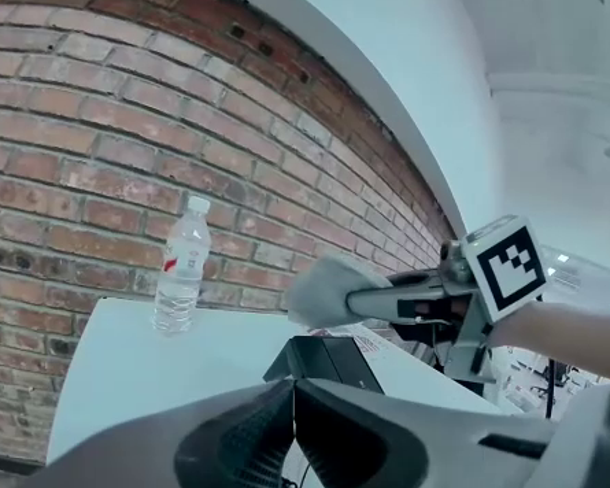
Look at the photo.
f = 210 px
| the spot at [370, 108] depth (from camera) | 651 mm. |
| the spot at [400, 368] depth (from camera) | 460 mm. |
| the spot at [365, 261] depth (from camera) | 783 mm. |
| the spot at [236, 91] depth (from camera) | 398 mm. |
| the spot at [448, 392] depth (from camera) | 385 mm. |
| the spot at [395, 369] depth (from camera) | 443 mm. |
